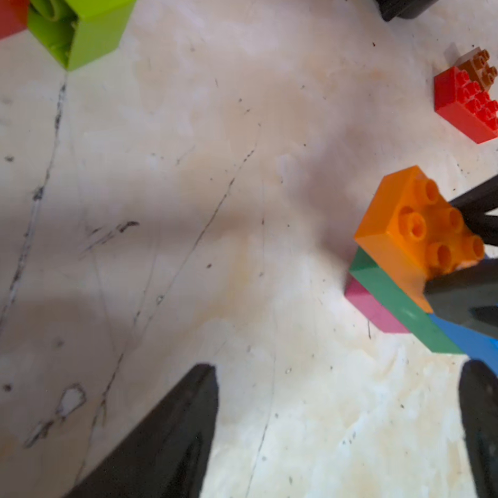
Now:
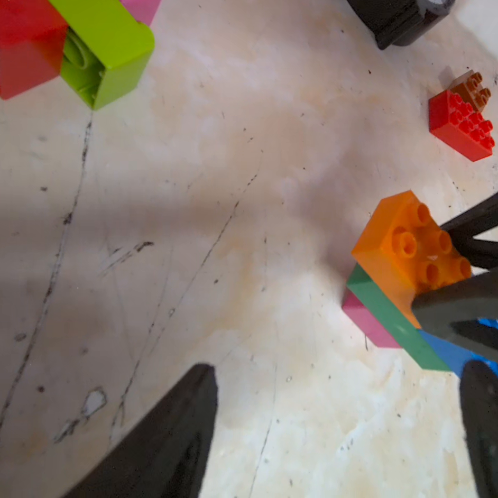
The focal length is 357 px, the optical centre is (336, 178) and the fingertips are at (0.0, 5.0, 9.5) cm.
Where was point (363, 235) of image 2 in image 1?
[366, 216]
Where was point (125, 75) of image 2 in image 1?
[103, 31]
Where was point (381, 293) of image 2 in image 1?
[387, 278]
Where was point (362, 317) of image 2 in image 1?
[366, 304]
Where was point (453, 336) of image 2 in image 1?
[471, 322]
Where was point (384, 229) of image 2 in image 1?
[389, 209]
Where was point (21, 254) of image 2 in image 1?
out of view
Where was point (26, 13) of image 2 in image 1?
out of view
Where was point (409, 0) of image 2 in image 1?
out of view
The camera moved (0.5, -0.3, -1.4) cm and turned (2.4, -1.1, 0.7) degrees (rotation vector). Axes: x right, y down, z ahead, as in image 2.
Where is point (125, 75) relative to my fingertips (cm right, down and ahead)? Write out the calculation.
Same point in image 1: (103, 31)
Lens distortion: small
With the camera's turn undone = (103, 31) rotated by (-2.4, 1.1, -0.7) degrees = (115, 53)
Disparity in y = 53 - 75 = -22 px
Pixels from centre = 53 - 178 = -125 px
Depth = (focal length · move down - pixels from centre · move ahead) / disparity = (357 · (-0.3) - (-125) · (-1.4)) / (-22) = (-107.1 - 175) / (-22) = -282.1 / (-22) = 12.8 cm
Right of the camera ≈ -7.6 cm
Down from the camera ≈ -3.5 cm
Offset = (right, down, depth) - fingertips = (-7.6, -3.5, 12.8) - (0.0, 5.0, 9.5) = (-7.6, -8.5, 3.3) cm
Would the fingertips close on that exact spot? no
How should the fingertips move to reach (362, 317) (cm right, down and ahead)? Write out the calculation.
Same point in image 1: (366, 304)
Lens distortion: small
With the camera's turn undone = (366, 304) rotated by (-2.4, 1.1, -0.7) degrees = (375, 321)
Disparity in x = 375 - 362 = 13 px
Pixels from centre = 375 - 336 = 39 px
Depth = (focal length · move right - pixels from centre · move ahead) / disparity = (357 · 0.5 - 39 · (-1.4)) / 13 = (178.5 - (-54.6)) / 13 = 233.1 / 13 = 17.9 cm
Right of the camera ≈ 1.3 cm
Down from the camera ≈ 6.5 cm
Offset = (right, down, depth) - fingertips = (1.3, 6.5, 17.9) - (0.0, 5.0, 9.5) = (1.3, 1.5, 8.4) cm
Would the fingertips close on that exact spot? no
